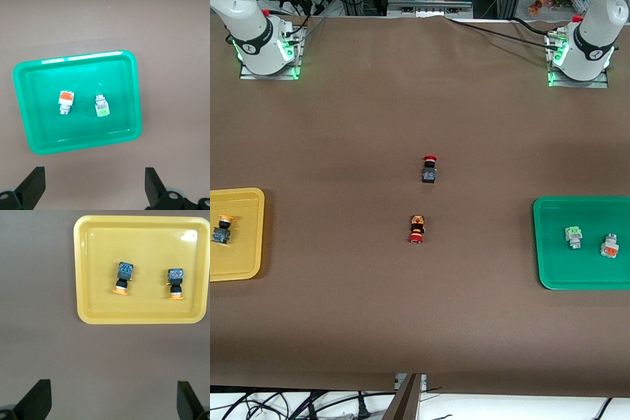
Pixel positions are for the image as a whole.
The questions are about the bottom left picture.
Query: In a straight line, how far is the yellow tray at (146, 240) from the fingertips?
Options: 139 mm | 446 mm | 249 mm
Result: 446 mm
